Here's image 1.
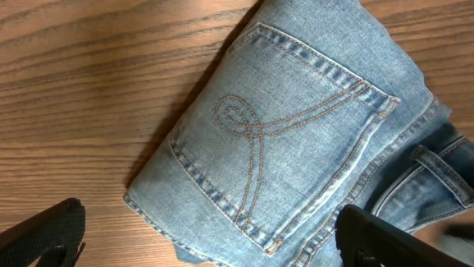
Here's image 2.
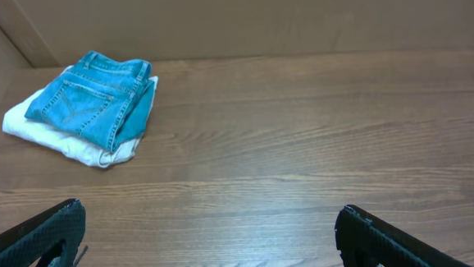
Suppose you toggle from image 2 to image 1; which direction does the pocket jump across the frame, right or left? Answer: right
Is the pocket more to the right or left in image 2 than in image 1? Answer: left
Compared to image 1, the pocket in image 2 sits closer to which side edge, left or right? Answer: left
